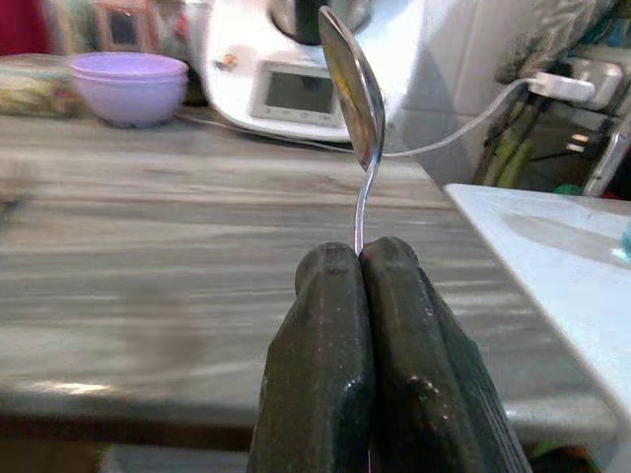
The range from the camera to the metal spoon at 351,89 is 4.8in.
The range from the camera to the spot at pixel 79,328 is 8.0in.
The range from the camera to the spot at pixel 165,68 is 22.6in.
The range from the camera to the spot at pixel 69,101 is 21.3in.
